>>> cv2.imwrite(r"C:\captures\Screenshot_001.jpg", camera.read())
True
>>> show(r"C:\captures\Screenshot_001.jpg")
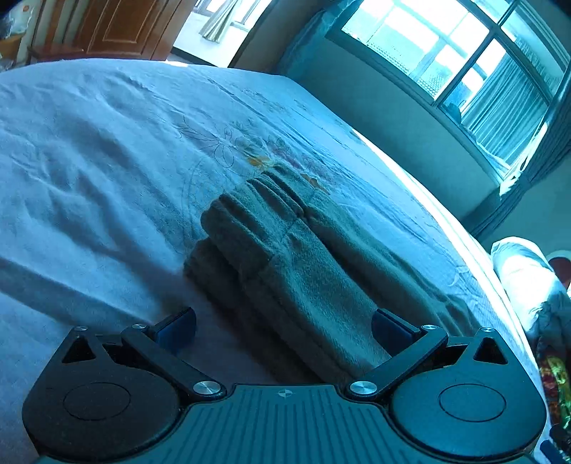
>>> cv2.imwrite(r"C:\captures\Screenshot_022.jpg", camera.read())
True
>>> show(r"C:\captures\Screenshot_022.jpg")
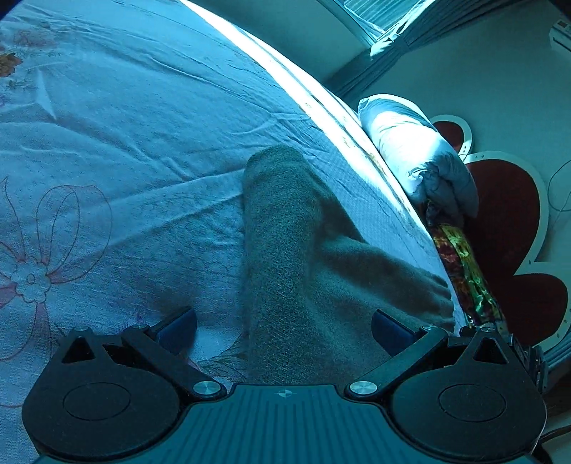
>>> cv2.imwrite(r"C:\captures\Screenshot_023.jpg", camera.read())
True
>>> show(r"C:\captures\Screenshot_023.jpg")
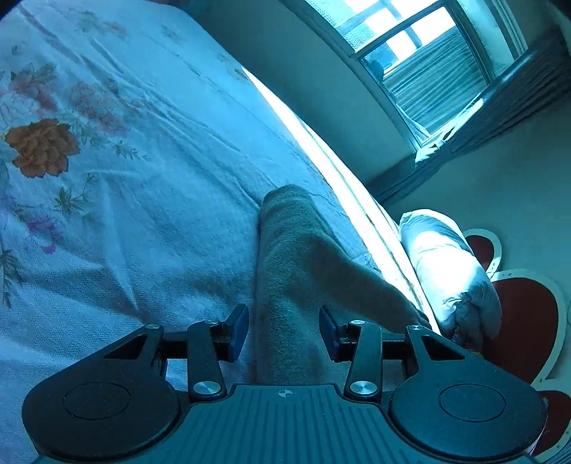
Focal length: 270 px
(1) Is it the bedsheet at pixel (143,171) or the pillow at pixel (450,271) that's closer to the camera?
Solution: bedsheet
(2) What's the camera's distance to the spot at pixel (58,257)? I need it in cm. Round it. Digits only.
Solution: 9
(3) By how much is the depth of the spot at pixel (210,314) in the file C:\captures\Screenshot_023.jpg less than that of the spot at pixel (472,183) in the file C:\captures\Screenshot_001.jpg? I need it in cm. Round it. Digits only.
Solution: 134
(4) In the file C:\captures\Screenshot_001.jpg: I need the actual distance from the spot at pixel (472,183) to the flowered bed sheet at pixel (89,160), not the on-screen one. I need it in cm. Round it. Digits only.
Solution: 201
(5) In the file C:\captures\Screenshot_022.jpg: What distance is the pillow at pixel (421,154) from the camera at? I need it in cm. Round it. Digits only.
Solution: 77
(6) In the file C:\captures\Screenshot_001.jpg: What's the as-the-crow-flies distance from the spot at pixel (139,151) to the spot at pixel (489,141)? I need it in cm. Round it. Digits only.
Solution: 280
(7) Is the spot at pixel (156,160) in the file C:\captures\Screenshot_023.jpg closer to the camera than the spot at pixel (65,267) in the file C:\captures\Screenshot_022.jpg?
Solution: no
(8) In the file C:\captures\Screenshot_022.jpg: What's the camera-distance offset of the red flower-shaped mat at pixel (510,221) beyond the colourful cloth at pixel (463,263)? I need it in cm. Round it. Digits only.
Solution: 18
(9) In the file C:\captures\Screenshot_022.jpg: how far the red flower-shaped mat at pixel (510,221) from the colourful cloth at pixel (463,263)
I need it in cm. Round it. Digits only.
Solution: 53
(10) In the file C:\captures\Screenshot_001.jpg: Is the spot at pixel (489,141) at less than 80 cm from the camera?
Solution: no
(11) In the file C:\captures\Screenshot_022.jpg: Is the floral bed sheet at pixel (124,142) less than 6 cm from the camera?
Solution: no
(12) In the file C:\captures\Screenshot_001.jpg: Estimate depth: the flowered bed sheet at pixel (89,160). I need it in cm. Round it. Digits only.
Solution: 15
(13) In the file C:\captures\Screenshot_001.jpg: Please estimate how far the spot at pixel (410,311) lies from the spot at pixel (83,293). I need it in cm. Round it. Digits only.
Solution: 23
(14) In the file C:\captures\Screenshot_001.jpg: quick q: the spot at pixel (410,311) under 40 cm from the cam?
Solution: yes
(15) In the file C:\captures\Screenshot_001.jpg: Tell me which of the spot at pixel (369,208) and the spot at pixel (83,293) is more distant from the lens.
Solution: spot at pixel (369,208)
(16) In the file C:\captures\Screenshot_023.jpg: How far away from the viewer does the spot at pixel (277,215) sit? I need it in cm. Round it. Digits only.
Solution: 22
